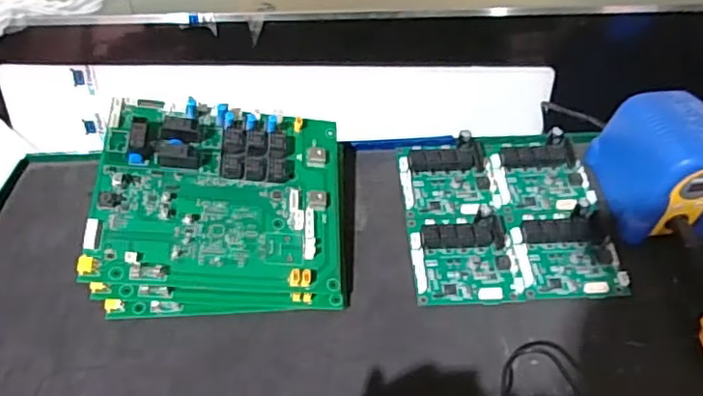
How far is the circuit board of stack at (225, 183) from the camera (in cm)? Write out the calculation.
Edge pixels: (91, 195), (340, 195)
Actual span ~ 21.0 cm
Span in the image = 340 - 91 = 249 px
Focal length ~ 590 px
Distance = focal length * actual span / span in the image = 590 * 21.0 / 249 = 49.8 cm
